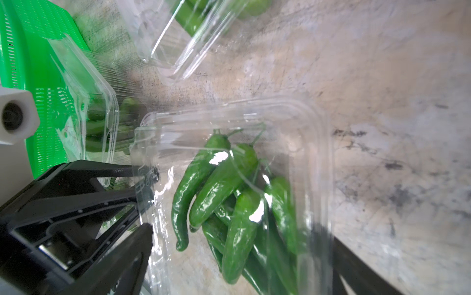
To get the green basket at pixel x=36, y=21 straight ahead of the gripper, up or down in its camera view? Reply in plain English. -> The gripper should go up.
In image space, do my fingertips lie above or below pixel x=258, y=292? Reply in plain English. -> The fingertips appear above pixel x=258, y=292 in the photo.
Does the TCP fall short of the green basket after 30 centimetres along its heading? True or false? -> false
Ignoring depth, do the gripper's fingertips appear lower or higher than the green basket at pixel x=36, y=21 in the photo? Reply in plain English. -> The gripper's fingertips are lower in the photo.
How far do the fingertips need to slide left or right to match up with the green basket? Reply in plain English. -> 29.7 centimetres left or so.
